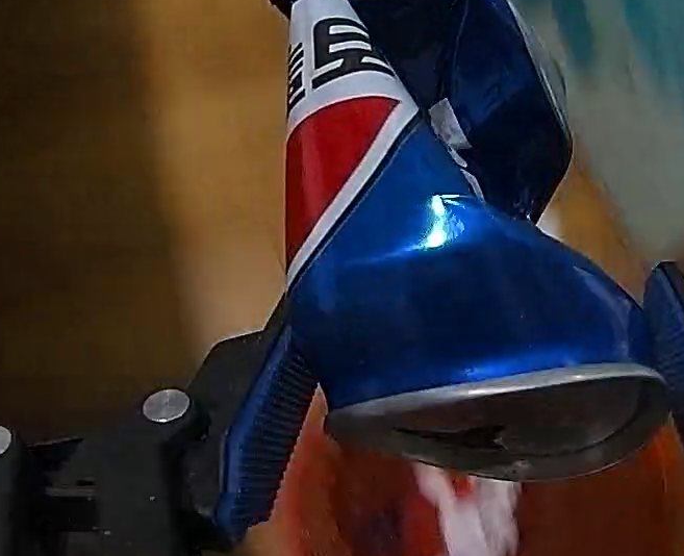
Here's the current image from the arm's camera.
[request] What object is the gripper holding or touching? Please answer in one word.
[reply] Can
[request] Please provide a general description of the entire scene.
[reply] A crushed metallic blue can with red and white sections and black lettering is positioned between ribbed blue pads, one of which is attached to a black gripper mechanism at the lower left. The background is blurred, with brown tones on the left and a pale greenish area with teal marks at the upper right. A blurred reddish-orange area with a white patch is visible beneath the can.
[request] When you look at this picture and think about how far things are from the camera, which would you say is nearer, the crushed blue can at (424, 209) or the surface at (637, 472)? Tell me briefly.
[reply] Going with the crushed blue can at (424, 209).
